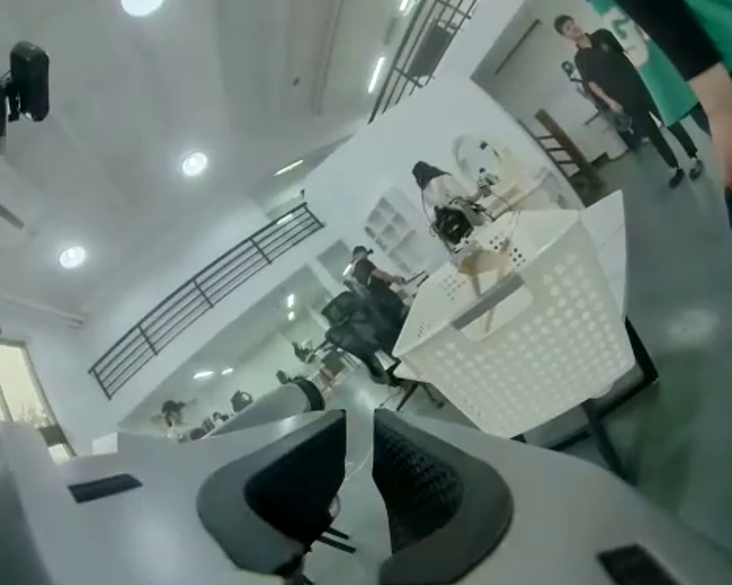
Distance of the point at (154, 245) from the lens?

~4.12 m.

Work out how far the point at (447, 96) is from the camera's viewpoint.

~1.96 m.

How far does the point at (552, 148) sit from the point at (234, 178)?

~6.37 m.

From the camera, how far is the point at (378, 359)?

~1.77 m.

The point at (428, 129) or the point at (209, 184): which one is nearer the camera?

The point at (428, 129).

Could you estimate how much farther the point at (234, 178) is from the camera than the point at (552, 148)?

~2.44 m.

